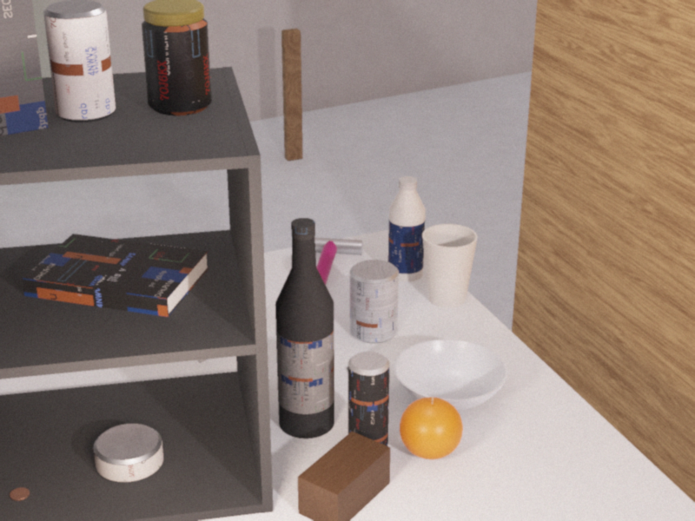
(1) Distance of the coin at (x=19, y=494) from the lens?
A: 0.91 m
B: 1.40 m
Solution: B
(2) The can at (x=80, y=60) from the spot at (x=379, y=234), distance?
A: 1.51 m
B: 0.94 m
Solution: B
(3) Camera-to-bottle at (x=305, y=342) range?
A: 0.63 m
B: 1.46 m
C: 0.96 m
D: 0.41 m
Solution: B
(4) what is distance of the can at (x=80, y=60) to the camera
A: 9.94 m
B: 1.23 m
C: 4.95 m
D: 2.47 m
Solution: B
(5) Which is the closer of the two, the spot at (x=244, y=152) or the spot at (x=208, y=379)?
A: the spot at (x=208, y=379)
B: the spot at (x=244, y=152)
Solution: B
